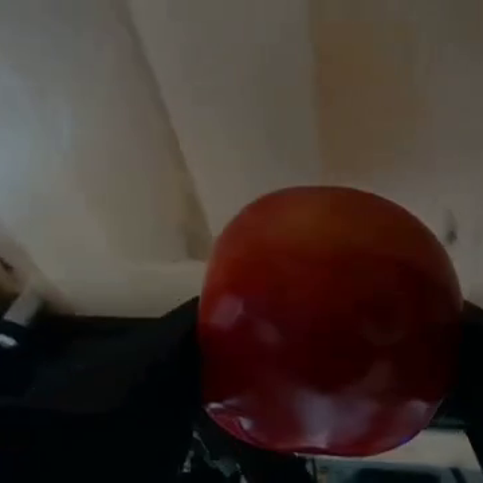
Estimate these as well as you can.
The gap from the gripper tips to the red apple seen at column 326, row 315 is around 0.035 metres.
